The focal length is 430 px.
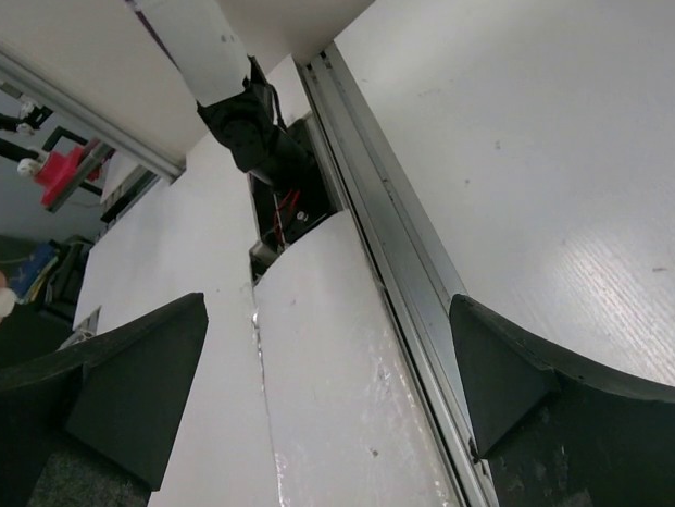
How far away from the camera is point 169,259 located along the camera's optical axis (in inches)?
26.19

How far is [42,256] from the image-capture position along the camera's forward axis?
2.385 m

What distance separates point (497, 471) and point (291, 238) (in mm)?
389

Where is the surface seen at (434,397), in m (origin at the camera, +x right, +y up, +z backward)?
(0.071, -0.106, -0.313)

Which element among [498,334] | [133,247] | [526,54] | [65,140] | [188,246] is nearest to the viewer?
[498,334]

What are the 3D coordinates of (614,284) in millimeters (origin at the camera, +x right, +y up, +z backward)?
(174, -19, -263)

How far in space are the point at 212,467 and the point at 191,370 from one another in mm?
332

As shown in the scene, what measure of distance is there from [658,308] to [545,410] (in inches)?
8.67

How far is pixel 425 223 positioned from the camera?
38.3cm

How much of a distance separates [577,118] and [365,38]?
0.361 metres

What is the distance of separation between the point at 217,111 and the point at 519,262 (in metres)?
0.305

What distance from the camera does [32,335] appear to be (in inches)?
72.16

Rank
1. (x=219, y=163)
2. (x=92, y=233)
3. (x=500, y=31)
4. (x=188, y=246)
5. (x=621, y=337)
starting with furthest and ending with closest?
(x=92, y=233) → (x=219, y=163) → (x=188, y=246) → (x=500, y=31) → (x=621, y=337)

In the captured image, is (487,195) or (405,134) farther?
(405,134)

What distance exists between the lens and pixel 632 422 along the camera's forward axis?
55mm

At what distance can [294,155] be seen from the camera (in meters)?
0.491

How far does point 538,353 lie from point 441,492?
221 millimetres

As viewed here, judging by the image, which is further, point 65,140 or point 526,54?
point 65,140

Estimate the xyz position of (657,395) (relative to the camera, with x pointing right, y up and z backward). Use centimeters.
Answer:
(4.8, -2.1, -6.3)

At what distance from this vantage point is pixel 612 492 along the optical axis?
0.207 feet

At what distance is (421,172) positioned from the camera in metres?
0.412

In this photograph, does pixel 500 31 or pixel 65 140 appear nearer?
pixel 500 31

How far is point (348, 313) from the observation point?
0.382 metres
